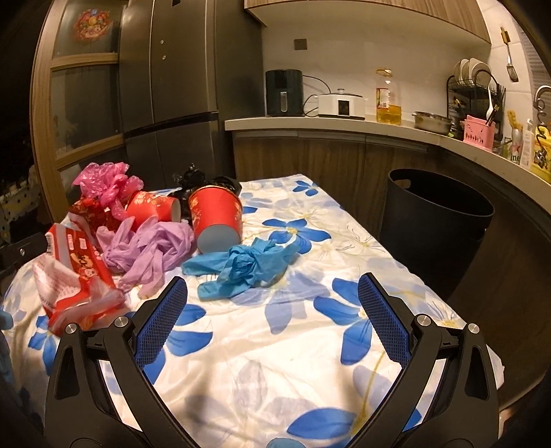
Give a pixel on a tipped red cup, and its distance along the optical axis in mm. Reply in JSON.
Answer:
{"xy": [215, 219], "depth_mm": 230}

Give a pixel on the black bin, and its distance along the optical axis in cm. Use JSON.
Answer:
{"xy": [437, 221], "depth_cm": 22.1}

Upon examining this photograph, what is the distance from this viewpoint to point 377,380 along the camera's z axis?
0.11m

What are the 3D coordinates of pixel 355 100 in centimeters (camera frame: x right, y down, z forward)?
(43.3, -61.8, 90.2)

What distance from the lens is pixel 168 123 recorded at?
33.69 inches

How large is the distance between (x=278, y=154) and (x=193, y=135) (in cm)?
40.1

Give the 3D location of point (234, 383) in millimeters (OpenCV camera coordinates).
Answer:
(-30, 127, 125)

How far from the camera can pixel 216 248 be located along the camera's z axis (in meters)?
0.24

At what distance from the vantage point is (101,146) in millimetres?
897

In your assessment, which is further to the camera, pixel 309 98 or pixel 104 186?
pixel 309 98

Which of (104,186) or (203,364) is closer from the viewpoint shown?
(203,364)

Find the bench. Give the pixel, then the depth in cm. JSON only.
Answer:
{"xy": [276, 362], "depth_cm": 14.1}

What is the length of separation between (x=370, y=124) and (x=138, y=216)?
83.7 centimetres

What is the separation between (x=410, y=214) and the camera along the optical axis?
0.855 ft

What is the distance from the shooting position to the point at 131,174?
3.630ft

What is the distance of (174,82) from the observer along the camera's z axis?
0.74m

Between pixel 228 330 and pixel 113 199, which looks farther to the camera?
pixel 113 199

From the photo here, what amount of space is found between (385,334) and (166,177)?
1.16 metres

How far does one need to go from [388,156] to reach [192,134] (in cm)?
86.8

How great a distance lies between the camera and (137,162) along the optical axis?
1.05 metres
